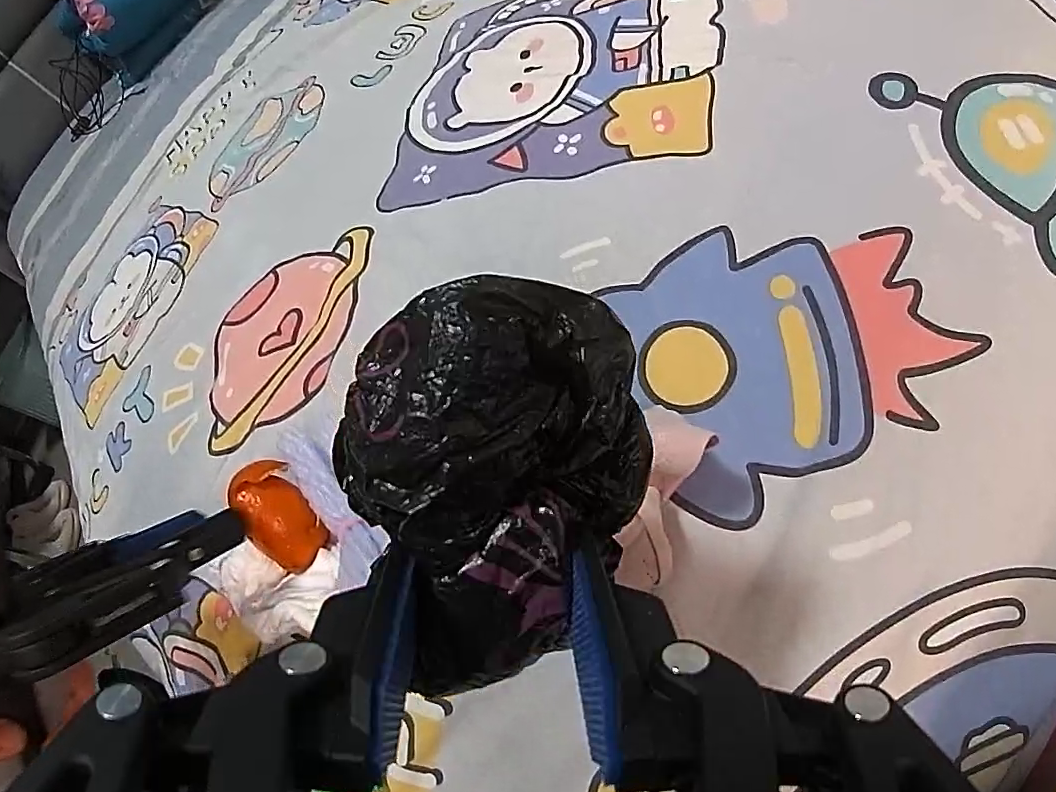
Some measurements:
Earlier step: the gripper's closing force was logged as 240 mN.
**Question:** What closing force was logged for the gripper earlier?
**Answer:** 240 mN

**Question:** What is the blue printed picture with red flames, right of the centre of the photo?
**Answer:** It is a cartoon rocket.

**Question:** Please check if the crumpled black plastic bag @ (491, 416)'s width goes beyond 100 millimeters.
**Answer:** Nope

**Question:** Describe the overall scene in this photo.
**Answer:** A gripper with dark jaws and blue inner pads is working over a pale fabric covered in cartoon space drawings. A dark bundle sits between its jaws, and a second gripper reaches in from the left next to a shiny orange item. Some crumpled cloths or tissues lie underneath.

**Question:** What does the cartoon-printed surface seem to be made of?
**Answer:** It seems to be made of fabric, like a bedsheet.

